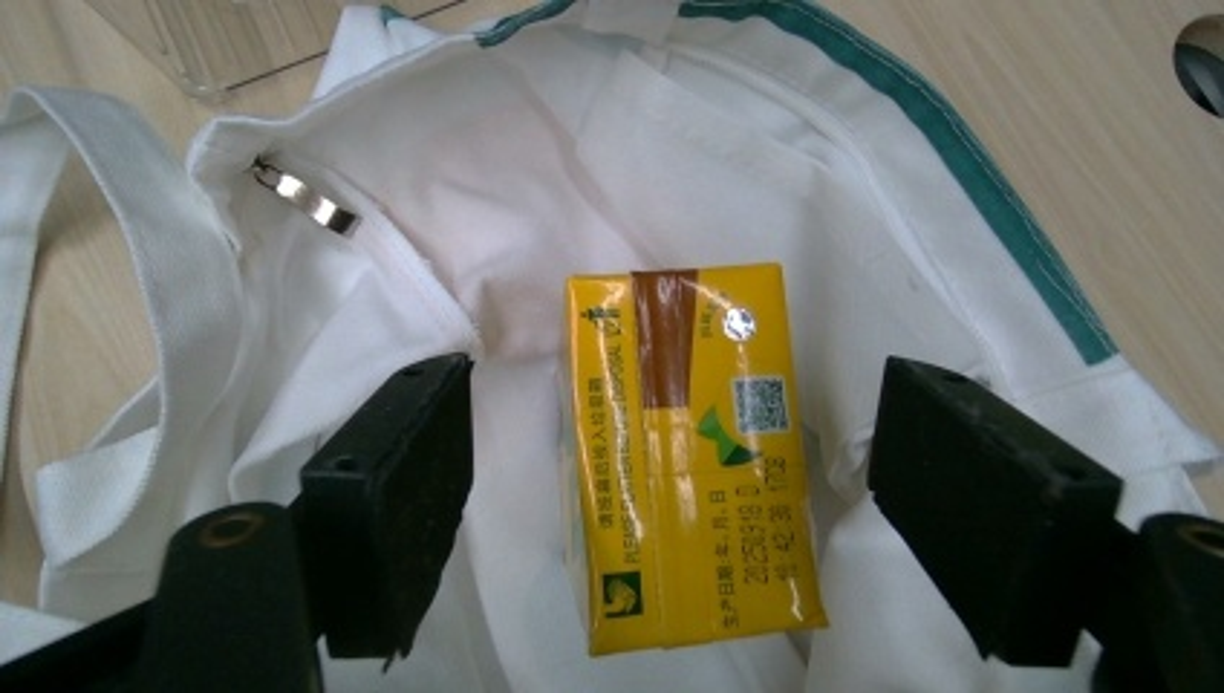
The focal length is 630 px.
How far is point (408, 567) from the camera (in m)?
0.075
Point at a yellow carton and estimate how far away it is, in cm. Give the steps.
Location: (685, 500)
Edges: (656, 274), (702, 640)
Apparent span = √((702 - 656)² + (640 - 274)²) = 369 px
Real span ≈ 6.1 cm
Distance = focal length × real span / apparent span = 630 × 6.1 / 369 = 10.4 cm
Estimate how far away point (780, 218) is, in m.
0.189
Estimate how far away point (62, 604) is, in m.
0.157
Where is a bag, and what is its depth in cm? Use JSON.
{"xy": [604, 137], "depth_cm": 19.8}
